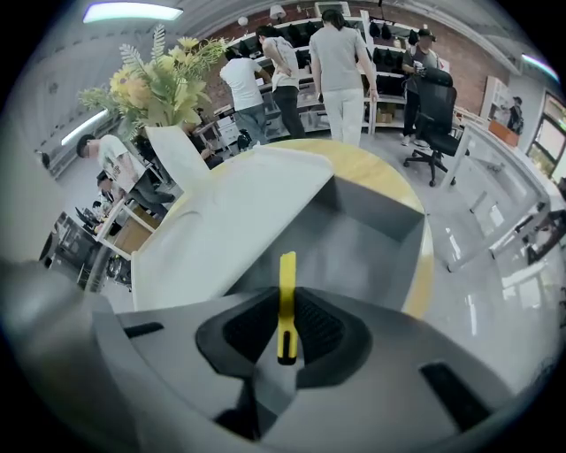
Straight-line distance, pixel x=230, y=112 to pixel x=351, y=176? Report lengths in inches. Approx. 121.4 inches.
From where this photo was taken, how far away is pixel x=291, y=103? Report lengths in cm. Approx. 108.1 centimeters.
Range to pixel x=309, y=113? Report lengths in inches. Approx. 69.0 inches.
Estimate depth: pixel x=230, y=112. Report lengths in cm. Approx. 209.5 centimeters.
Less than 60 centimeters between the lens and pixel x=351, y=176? Yes.
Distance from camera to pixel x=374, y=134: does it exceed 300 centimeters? No.
